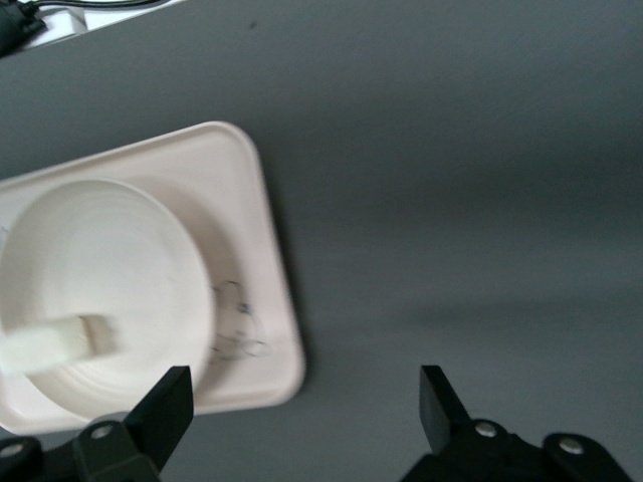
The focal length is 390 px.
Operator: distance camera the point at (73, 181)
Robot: About 31.3 centimeters from the camera.
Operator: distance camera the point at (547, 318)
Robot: About 27.1 centimeters from the camera.
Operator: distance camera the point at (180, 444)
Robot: About 33.4 centimeters from the camera.
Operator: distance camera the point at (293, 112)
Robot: About 29.1 centimeters from the camera.
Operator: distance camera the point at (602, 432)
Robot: About 27.1 centimeters from the camera.
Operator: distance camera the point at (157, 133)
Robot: About 31.3 centimeters from the camera.
